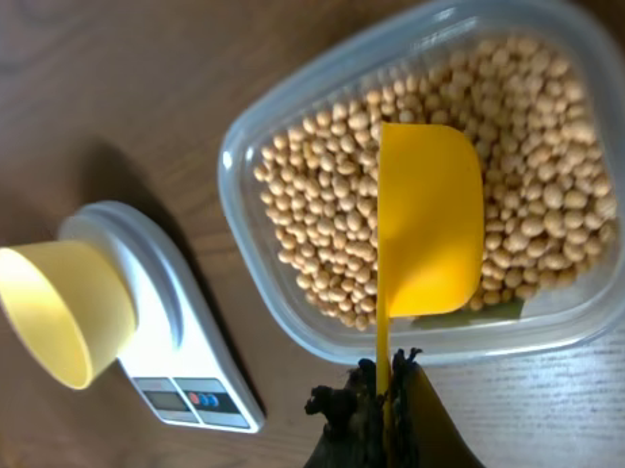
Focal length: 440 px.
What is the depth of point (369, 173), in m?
0.181
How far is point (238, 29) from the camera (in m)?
0.251
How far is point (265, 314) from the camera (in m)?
0.327
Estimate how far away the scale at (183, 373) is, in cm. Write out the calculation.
Physical size ~ 21.8 cm
Edges: (97, 203), (211, 428)
Size in pixels = sqrt((211 - 97)**2 + (428 - 203)**2) = 252 px
Depth = focal length * physical size / size in pixels = 440 * 21.8 / 252 = 38.1 cm
